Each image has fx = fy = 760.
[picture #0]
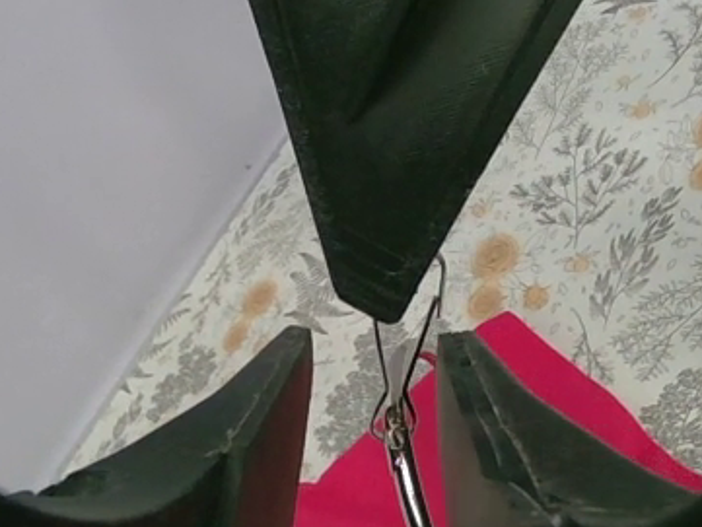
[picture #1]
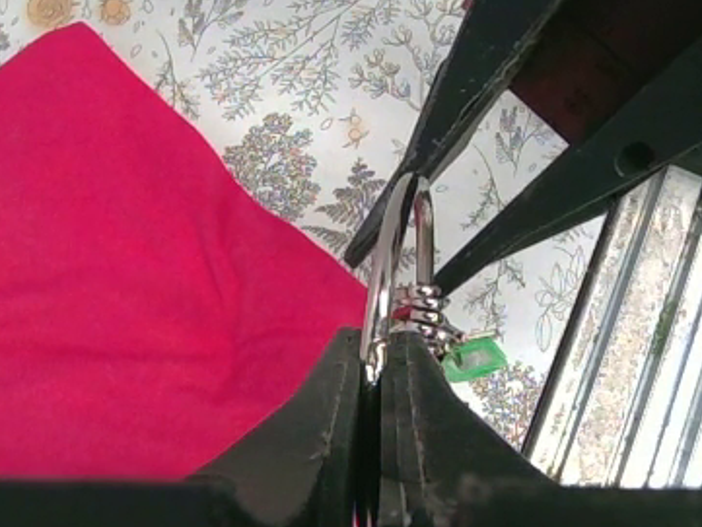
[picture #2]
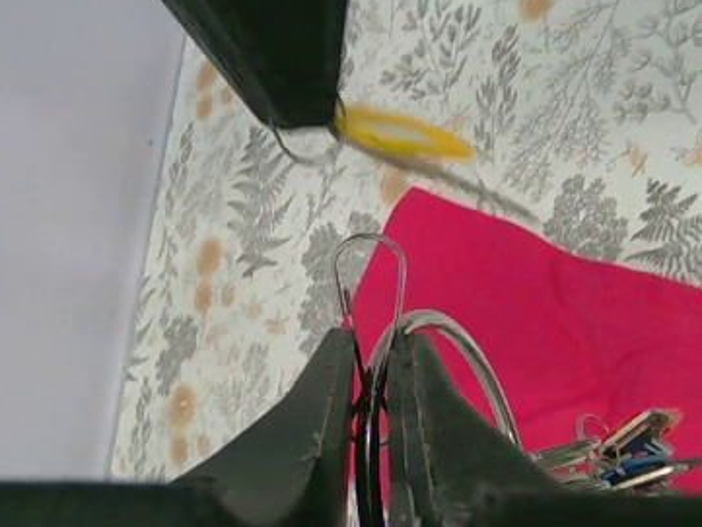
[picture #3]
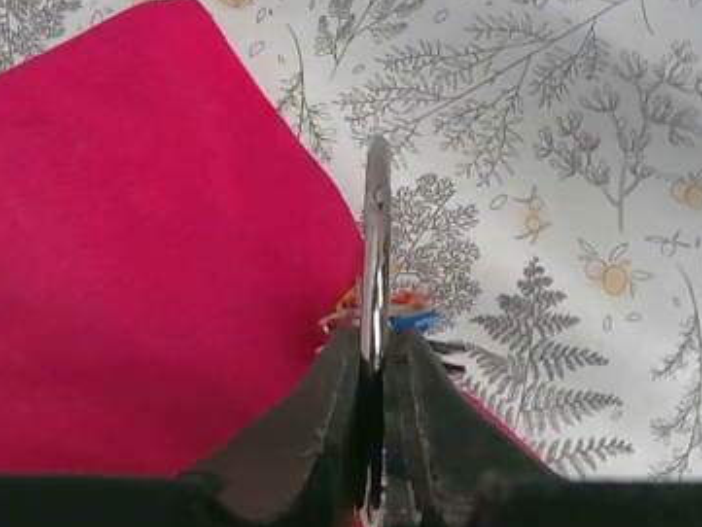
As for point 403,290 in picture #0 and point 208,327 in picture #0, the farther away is point 208,327 in picture #0.
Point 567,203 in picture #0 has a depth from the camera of fifty-five centimetres.
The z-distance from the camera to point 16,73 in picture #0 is sixty-seven centimetres.
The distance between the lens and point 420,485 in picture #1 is seven centimetres.
